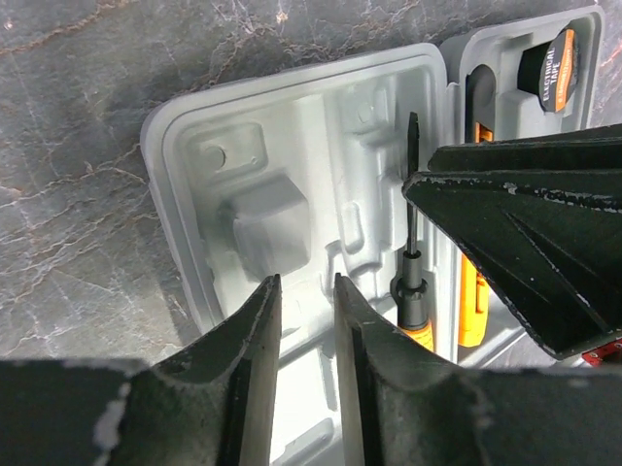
The depth of pixel [27, 298] is 127 mm.
Pixel [27, 298] and pixel [162, 23] are 93 mm apart.
Pixel [58, 98] has a depth from the camera of 116 mm.
By my estimate, pixel [252, 449] is 70 mm from the camera.
Subtracting the depth of pixel [162, 23] from that of pixel [188, 322] gives 36 mm.
In camera coordinates, pixel [539, 447] has a depth of 30 mm.
The z-distance from the camera to pixel [342, 201] is 179 mm.
